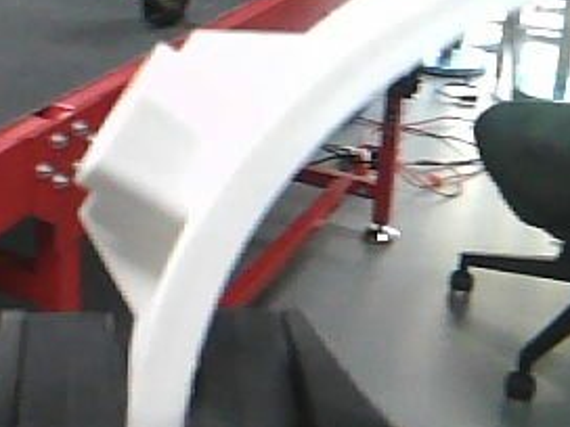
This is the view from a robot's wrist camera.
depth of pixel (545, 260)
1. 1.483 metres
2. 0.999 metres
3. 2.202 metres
3
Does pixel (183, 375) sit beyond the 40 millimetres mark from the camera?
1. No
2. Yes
2
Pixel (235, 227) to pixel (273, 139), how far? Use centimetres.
0.8 centimetres.
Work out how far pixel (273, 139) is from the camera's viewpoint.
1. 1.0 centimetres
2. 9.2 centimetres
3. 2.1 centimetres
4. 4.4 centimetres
2
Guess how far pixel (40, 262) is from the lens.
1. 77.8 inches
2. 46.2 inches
2
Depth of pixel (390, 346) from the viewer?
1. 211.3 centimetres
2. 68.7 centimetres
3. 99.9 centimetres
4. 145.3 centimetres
1
